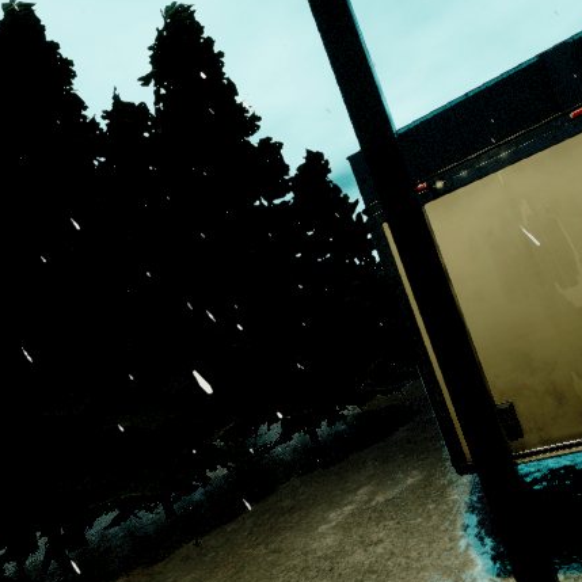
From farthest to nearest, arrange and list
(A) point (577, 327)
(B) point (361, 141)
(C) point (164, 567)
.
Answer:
(C) point (164, 567), (A) point (577, 327), (B) point (361, 141)

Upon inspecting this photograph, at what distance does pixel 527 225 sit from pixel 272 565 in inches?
208

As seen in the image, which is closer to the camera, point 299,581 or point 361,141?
point 361,141

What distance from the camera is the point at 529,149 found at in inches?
132

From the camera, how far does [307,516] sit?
6.92 meters

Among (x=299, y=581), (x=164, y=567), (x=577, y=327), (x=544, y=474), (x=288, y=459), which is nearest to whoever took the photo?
(x=577, y=327)

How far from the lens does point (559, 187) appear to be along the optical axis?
10.7 ft

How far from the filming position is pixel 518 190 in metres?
3.40

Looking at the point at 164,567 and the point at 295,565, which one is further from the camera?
the point at 164,567

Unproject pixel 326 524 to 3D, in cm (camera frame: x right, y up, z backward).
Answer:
(55, -361, -628)

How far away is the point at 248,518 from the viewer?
25.9 feet

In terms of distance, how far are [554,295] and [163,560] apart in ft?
24.9

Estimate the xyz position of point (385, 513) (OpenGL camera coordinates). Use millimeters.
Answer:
(1383, -3245, -5866)

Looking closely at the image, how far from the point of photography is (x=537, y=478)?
17.0ft

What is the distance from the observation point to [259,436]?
18.2 meters

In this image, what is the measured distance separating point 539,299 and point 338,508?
5.08 metres

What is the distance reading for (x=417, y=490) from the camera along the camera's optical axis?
247 inches

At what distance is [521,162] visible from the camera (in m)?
3.39

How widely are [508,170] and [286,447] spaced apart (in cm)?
1197

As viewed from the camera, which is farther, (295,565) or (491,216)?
(295,565)

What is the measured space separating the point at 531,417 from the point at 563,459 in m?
3.04

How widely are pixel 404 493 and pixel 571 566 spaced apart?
10.4ft

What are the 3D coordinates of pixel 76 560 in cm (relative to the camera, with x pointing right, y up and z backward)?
(-467, -597, -941)
